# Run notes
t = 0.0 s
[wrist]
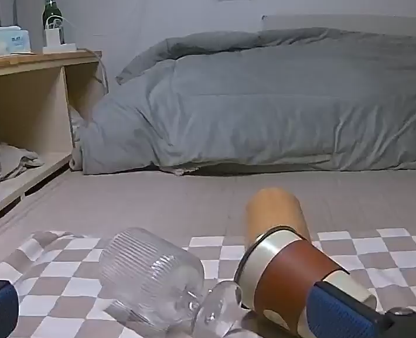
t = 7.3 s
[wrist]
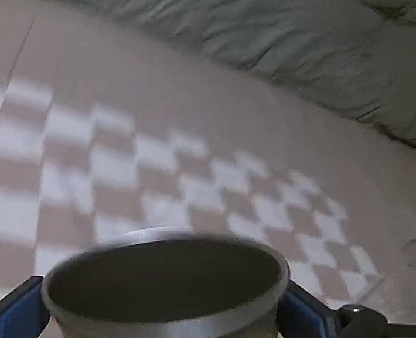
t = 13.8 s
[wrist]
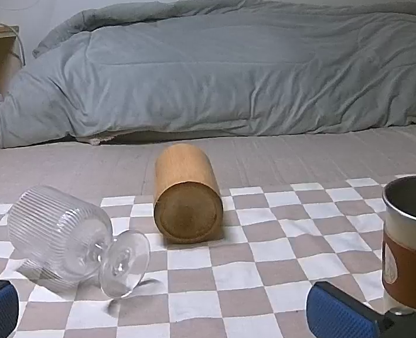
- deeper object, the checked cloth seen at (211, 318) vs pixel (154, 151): Pixel (154, 151)
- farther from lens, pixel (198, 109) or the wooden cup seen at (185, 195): Pixel (198, 109)
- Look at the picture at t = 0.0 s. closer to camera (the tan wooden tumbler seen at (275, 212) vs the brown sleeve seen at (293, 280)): The brown sleeve
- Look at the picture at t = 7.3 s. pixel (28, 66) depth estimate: 0.55 m
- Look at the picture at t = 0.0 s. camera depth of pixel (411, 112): 1.09 m
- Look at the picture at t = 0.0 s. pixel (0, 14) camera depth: 1.35 m
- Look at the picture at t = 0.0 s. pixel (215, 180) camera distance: 1.05 m
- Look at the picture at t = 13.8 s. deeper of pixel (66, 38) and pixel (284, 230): Pixel (66, 38)
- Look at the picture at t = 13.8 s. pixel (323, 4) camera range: 1.43 m
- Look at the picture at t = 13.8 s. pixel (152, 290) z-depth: 0.36 m
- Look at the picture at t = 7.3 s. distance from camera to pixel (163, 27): 0.92 m
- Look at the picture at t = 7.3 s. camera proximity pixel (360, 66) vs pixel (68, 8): Pixel (68, 8)
